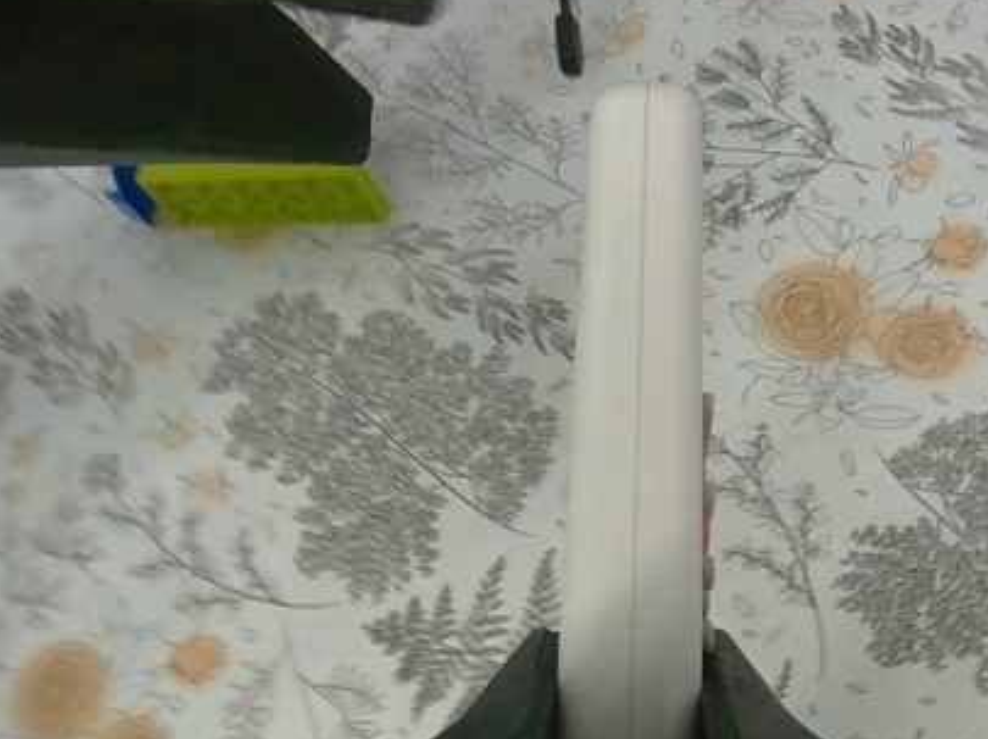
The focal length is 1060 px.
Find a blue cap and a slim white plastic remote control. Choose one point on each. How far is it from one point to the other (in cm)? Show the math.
Blue cap: pixel (132, 191), depth ≈ 43.1 cm
Slim white plastic remote control: pixel (640, 369), depth ≈ 13.1 cm
Gap in the image plane ≈ 23.8 cm
Depth gap = 43.1 - 13.1 = 30.0 cm
Straight-line distance = √(gap in the image plane² + depth gap²) = √(23.8² + 30.0²) = 38.3 cm
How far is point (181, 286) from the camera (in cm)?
43.5
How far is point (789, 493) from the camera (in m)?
0.349
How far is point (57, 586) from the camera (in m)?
0.395
